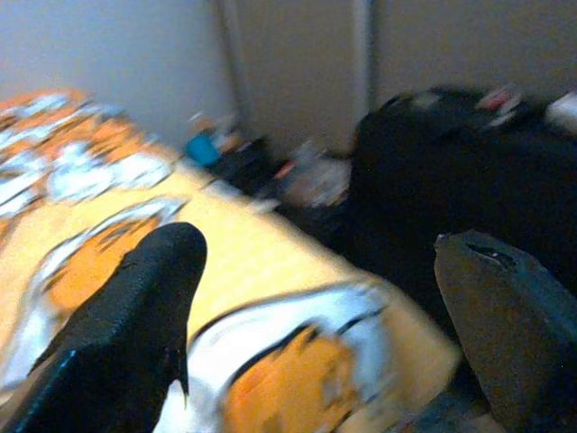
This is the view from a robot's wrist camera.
Pixel (59, 113) lies at roughly 89 centimeters from the camera.
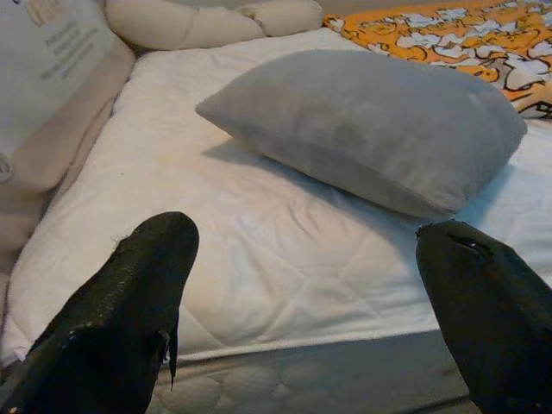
Pixel (341, 215) lies at roughly 44 centimeters from the camera.
